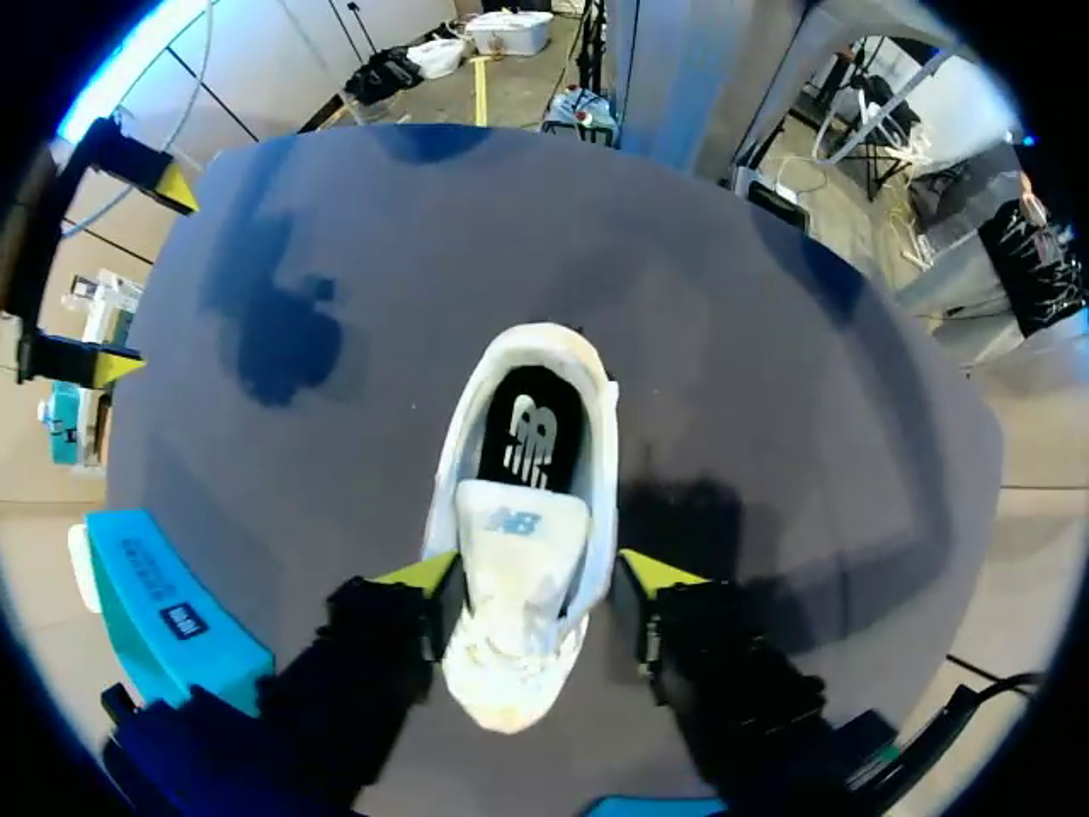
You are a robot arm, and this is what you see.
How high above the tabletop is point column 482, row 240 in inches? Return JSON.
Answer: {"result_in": 0.0}
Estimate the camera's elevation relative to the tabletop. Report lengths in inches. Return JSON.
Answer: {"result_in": 10.3}
